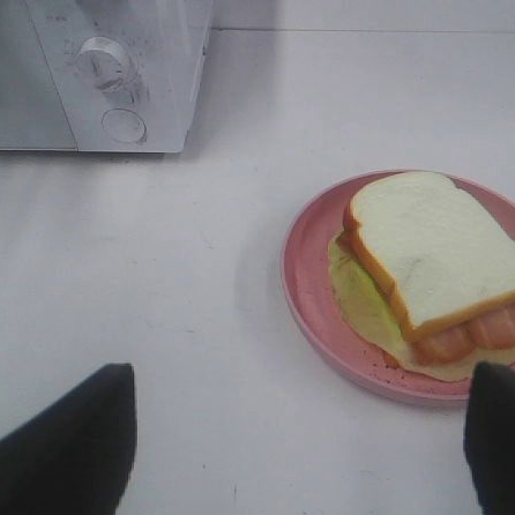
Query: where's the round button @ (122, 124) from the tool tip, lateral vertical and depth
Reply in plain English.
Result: To get to the round button @ (122, 124): 14.5 cm to the left, 0.0 cm up and 40.1 cm forward.
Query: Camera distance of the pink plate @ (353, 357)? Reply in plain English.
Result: I'd say 39.6 cm.
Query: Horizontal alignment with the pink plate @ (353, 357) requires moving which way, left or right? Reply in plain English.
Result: Pretty sure it's right.
